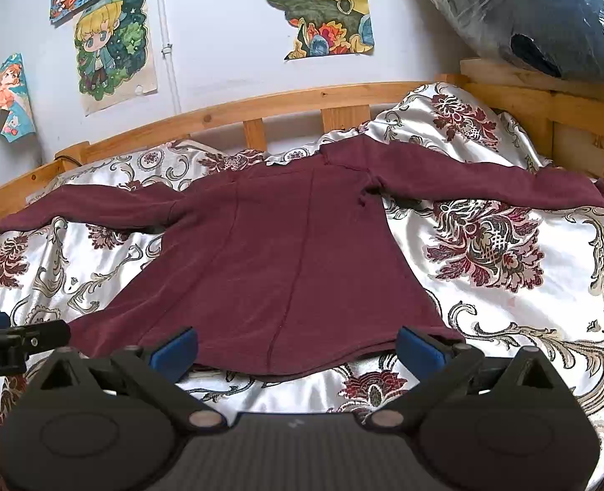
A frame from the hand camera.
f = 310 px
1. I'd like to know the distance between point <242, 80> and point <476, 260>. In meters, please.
Approximately 0.685 meters.
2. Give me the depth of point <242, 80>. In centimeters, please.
Approximately 70.5 centimeters.
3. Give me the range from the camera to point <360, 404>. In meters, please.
Approximately 0.179 meters.
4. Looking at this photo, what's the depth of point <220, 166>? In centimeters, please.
Approximately 67.9 centimeters.
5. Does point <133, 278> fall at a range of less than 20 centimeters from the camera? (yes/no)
No.
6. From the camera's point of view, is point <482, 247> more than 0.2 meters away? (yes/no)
Yes.
